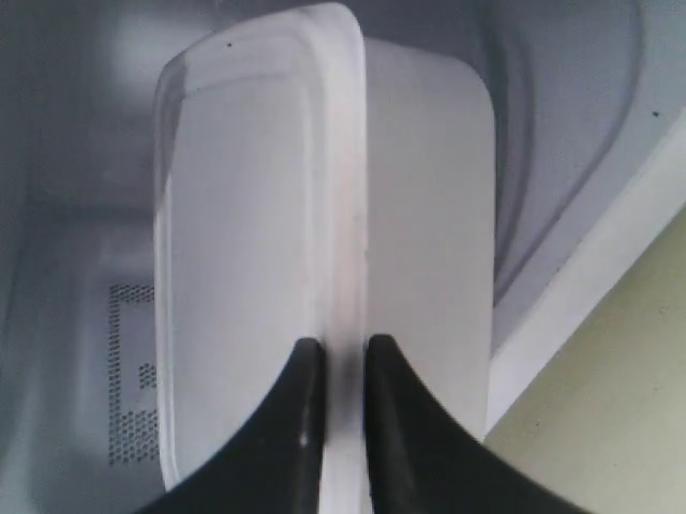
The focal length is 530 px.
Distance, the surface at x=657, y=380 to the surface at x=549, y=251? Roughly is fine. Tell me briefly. Approximately 7 centimetres.
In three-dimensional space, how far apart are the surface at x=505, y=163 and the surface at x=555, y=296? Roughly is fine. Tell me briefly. roughly 5 centimetres
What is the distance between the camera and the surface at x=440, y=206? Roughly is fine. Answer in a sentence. The surface at x=440, y=206 sits about 14 centimetres away.
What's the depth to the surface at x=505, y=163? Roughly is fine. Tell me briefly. Maybe 21 centimetres.
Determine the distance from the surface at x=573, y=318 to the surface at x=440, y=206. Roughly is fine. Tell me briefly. Roughly 9 centimetres in a straight line.
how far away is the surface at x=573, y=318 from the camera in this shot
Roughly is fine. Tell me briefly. Maybe 20 centimetres.
